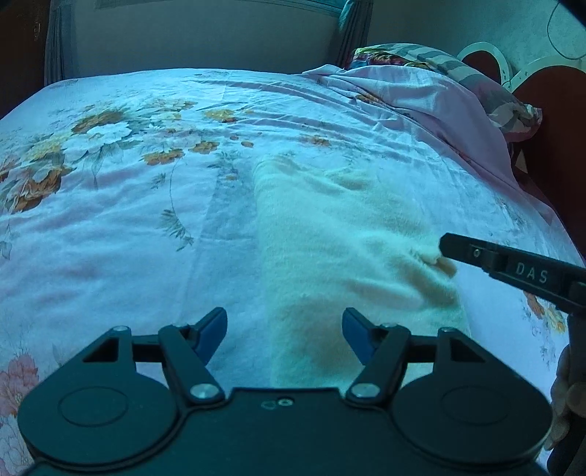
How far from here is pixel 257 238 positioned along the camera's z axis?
0.257m

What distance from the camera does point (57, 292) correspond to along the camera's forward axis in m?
0.176

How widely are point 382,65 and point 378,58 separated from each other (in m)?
0.065

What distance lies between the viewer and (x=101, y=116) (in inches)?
17.09

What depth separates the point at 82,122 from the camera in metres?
0.409

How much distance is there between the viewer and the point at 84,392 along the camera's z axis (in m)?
0.049

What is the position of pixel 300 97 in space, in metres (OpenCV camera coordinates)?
(0.038, -0.419, 0.679)

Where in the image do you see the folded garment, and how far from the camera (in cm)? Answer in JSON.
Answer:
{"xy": [340, 256], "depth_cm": 23.0}

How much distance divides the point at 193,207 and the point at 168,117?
0.292 meters

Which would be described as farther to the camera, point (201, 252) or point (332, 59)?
point (332, 59)

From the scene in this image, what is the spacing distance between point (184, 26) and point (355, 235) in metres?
1.729

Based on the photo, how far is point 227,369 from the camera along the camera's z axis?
0.566 feet

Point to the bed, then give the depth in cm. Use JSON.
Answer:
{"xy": [146, 227], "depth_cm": 25.1}

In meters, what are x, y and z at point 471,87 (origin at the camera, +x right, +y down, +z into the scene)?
(0.588, -0.508, 0.602)

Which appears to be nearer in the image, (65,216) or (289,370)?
(289,370)

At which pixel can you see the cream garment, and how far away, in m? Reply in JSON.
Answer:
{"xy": [348, 238], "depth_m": 0.252}

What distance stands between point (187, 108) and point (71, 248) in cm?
40.5

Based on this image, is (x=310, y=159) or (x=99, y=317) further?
(x=310, y=159)

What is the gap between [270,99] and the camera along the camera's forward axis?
2.005 feet

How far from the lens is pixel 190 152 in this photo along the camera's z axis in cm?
36.1
